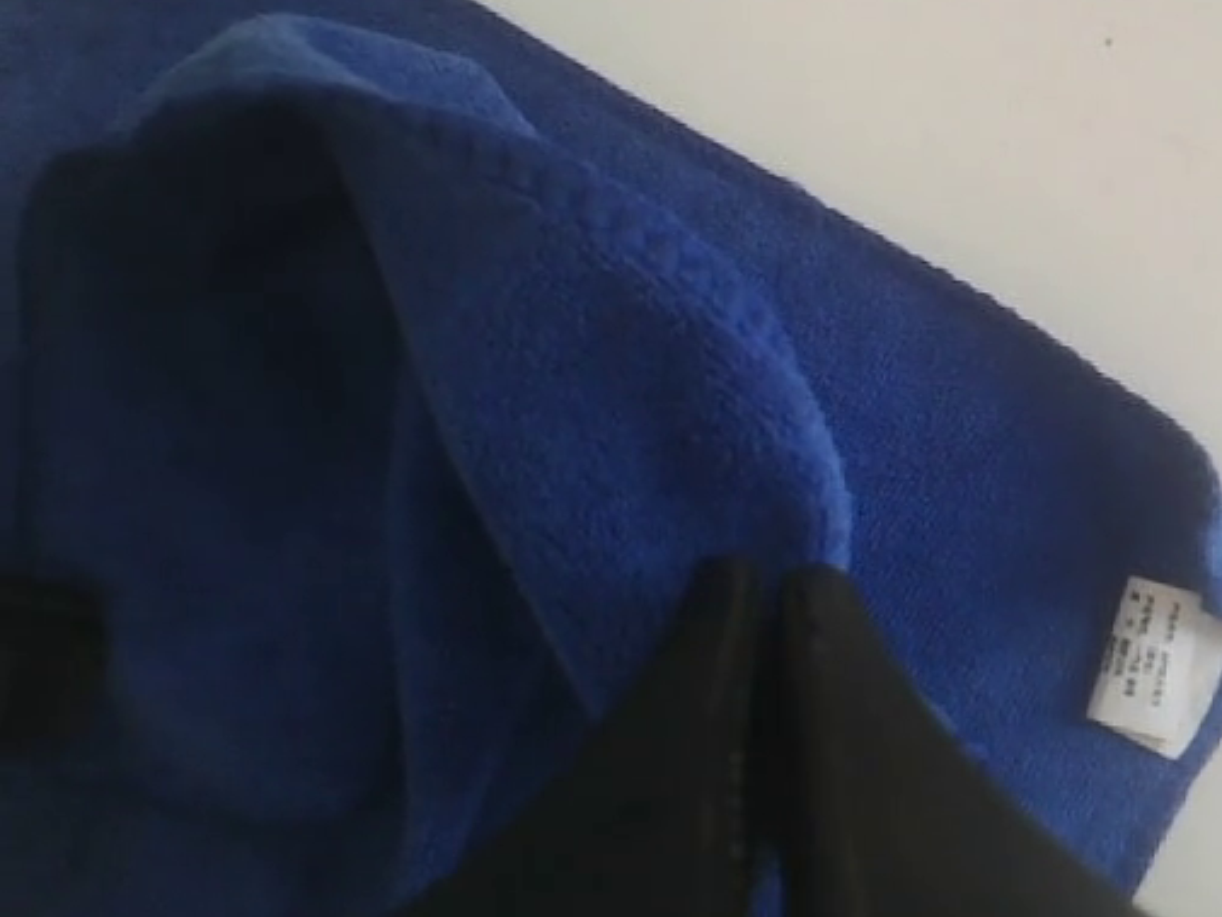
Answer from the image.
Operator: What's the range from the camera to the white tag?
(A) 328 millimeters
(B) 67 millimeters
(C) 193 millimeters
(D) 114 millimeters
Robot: C
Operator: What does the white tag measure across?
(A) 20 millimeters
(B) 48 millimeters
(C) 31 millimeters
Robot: A
